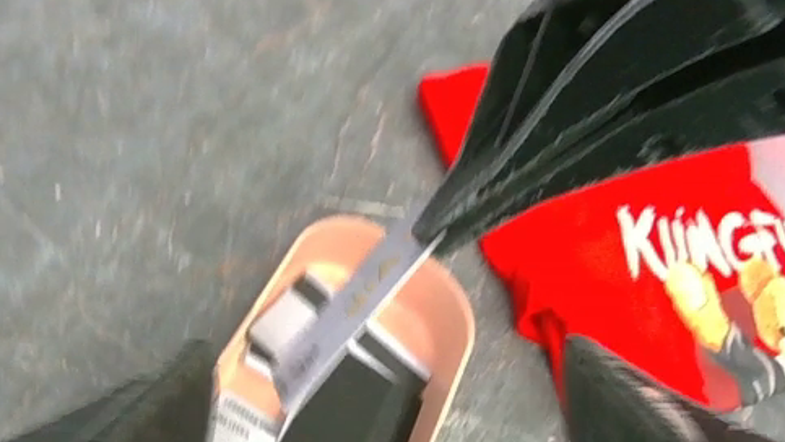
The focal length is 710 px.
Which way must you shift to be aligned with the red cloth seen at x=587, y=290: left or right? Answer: right
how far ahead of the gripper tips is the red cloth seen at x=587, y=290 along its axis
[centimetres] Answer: 19.3
